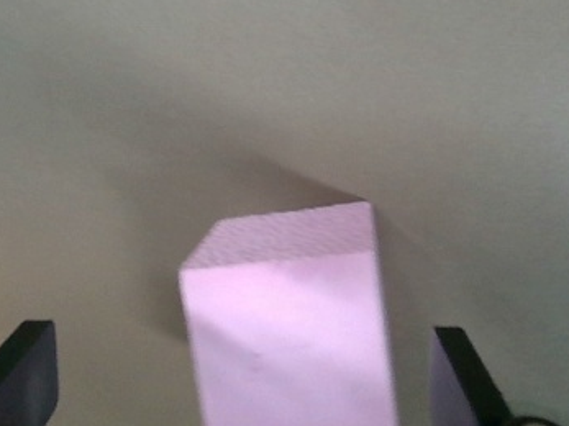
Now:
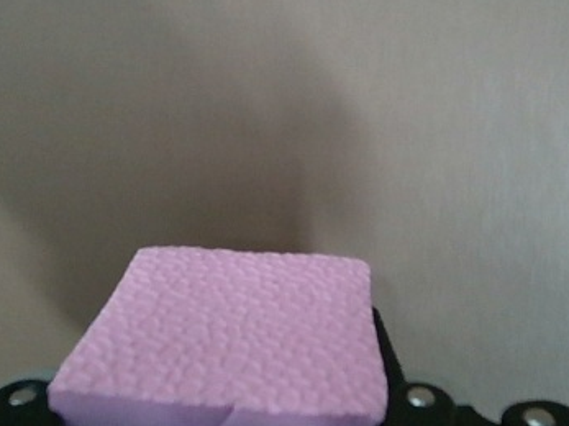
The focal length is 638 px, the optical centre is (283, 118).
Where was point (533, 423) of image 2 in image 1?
on the gripper
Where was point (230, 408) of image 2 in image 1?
out of view
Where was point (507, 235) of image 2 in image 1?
out of view
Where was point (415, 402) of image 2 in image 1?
on the gripper
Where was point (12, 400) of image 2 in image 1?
on the gripper
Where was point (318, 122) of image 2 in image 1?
out of view
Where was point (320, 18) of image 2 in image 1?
out of view
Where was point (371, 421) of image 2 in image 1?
on the gripper
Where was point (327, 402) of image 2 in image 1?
out of view
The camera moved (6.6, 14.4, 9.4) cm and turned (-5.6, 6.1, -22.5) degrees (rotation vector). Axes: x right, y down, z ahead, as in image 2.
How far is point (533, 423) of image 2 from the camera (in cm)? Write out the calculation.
In image 1: it moves with the camera, so can't triangulate
Depth by eye ~ 10.5 cm
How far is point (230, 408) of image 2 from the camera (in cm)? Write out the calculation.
In image 1: out of view, so can't triangulate
Depth by eye ~ 10.4 cm
